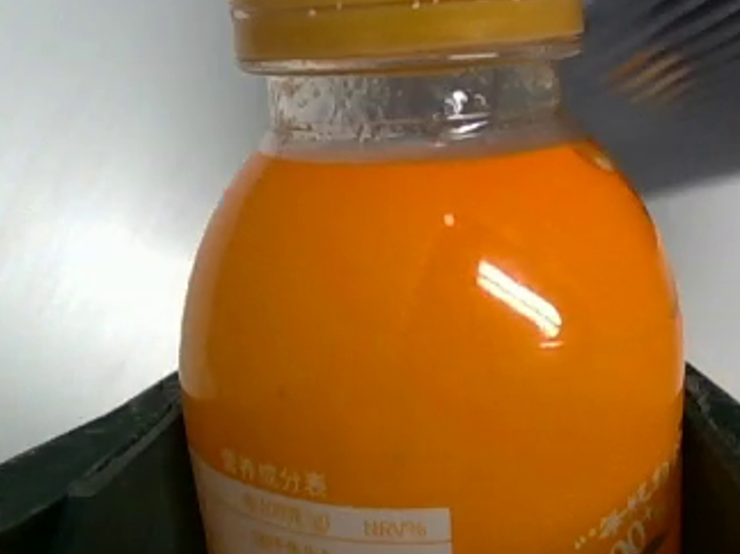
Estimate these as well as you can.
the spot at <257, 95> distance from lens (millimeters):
434
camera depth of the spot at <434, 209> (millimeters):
90
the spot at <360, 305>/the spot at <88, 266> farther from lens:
spot at <88, 266>
